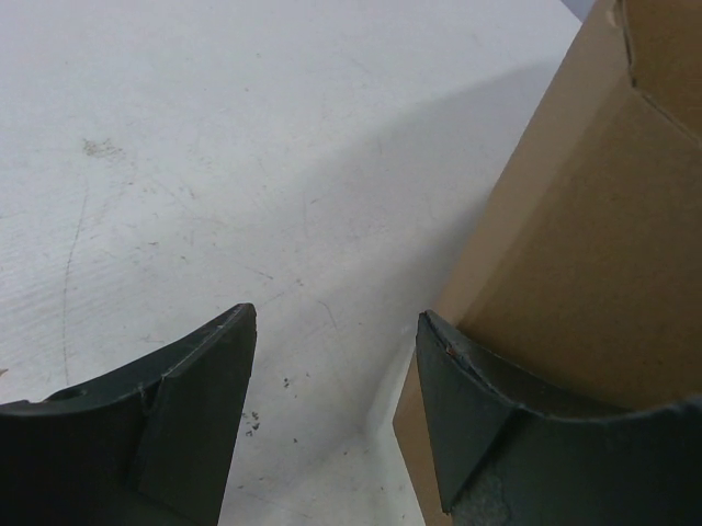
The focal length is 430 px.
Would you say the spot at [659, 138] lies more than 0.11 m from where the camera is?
nope
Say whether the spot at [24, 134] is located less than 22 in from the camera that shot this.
yep
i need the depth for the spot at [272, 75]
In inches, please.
12 in, roughly.
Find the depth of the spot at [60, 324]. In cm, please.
It's 20 cm away.
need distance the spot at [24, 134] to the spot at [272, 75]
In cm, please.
About 16 cm apart.
